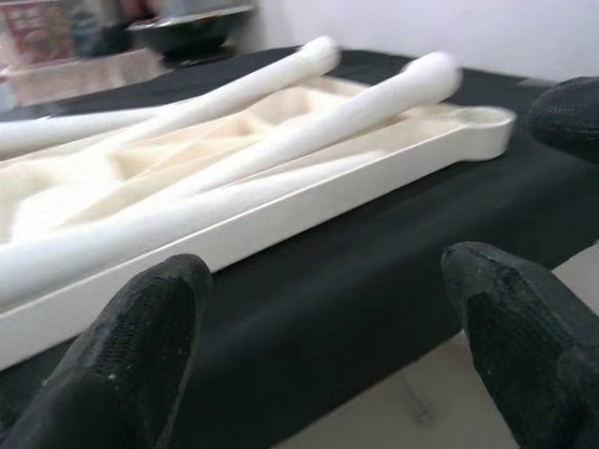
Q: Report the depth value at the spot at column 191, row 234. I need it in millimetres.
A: approximately 205 mm
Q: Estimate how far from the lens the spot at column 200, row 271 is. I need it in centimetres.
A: approximately 9.5 cm
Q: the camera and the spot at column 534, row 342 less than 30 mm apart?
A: no
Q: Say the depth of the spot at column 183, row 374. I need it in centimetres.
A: approximately 8.1 cm
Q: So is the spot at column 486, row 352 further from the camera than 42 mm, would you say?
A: yes
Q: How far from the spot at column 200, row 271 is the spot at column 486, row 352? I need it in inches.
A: approximately 2.6 in
